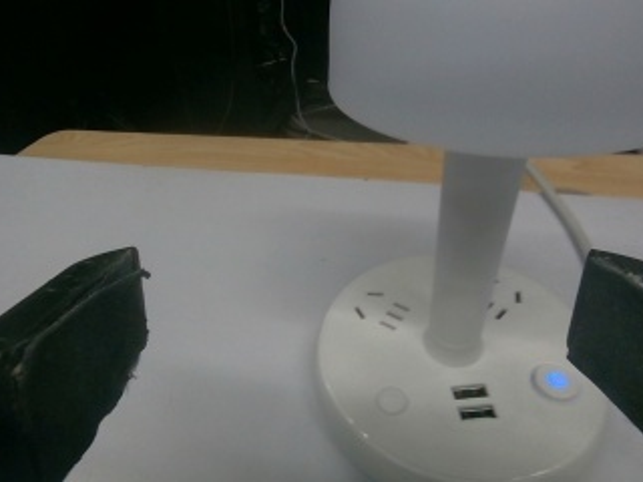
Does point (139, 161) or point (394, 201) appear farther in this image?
point (139, 161)

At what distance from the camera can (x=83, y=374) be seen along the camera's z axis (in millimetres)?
65

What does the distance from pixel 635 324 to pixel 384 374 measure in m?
0.11

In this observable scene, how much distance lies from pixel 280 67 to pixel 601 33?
168.8 cm

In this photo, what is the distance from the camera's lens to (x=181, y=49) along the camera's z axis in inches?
52.76

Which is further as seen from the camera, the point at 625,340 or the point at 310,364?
the point at 310,364

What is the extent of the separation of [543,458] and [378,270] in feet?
0.35

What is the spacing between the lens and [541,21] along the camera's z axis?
7.5cm

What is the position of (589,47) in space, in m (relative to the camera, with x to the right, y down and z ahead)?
(0.046, -0.034, 0.076)

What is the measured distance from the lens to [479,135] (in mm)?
88

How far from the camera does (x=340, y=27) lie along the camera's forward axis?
0.10 meters

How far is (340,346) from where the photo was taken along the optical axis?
0.624 feet

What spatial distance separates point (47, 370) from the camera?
58mm

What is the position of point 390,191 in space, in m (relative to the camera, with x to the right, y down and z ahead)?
(0.052, -0.037, 0.329)

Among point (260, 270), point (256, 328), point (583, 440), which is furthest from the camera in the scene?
point (260, 270)

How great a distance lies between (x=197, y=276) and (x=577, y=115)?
0.766ft

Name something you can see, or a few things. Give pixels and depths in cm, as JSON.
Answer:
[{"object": "blue button", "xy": [551, 382], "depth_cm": 16.9}, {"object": "round button", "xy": [392, 398], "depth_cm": 17.0}]

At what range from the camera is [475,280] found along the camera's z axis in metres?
0.15
